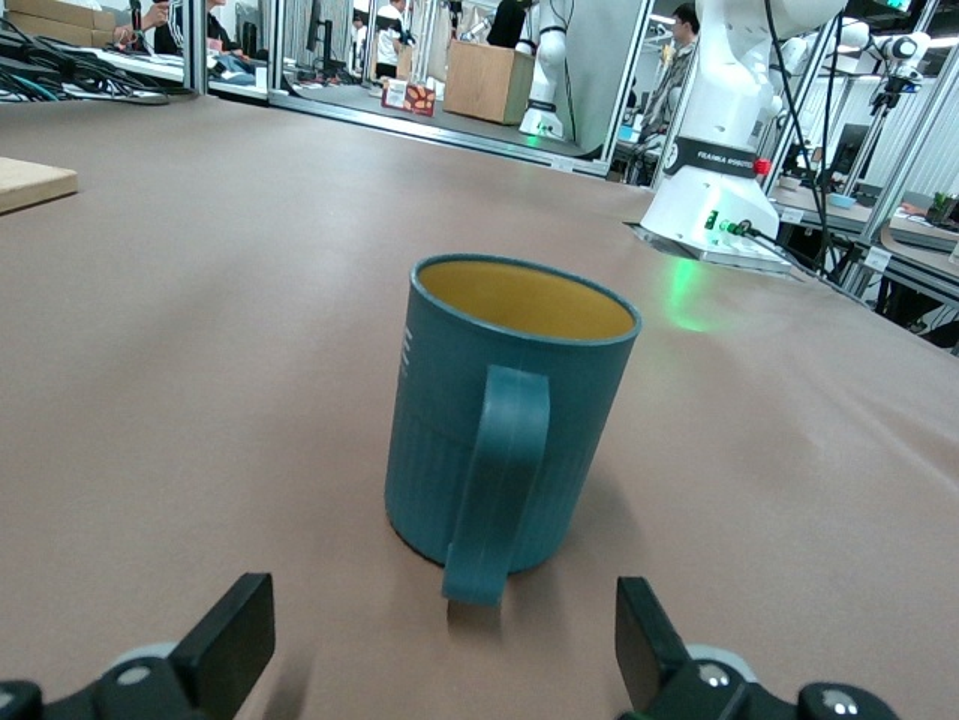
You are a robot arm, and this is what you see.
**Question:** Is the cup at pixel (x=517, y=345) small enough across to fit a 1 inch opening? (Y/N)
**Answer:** N

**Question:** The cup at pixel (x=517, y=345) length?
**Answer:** roughly 5 inches

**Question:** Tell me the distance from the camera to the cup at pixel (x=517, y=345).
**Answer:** roughly 6 inches

